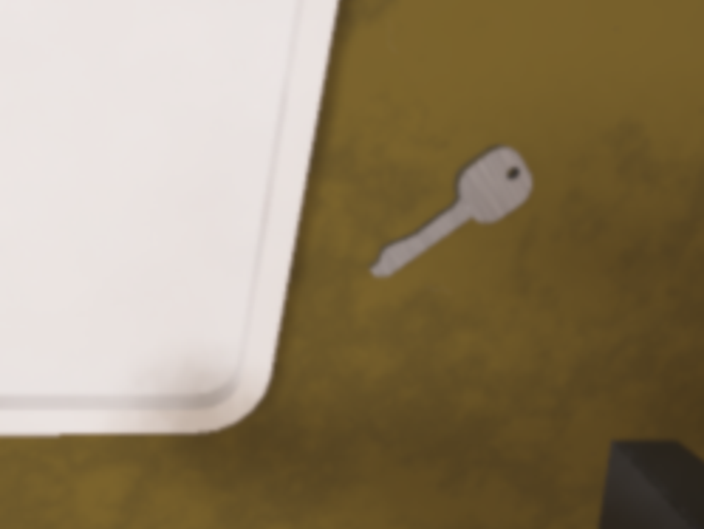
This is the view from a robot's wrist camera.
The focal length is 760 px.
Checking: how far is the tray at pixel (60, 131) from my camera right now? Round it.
about 17cm
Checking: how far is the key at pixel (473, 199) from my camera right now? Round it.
about 22cm
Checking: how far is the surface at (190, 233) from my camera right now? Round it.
about 20cm
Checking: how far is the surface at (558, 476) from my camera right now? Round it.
about 29cm
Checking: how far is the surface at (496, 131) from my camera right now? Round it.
about 22cm
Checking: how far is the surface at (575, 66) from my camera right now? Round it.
about 22cm
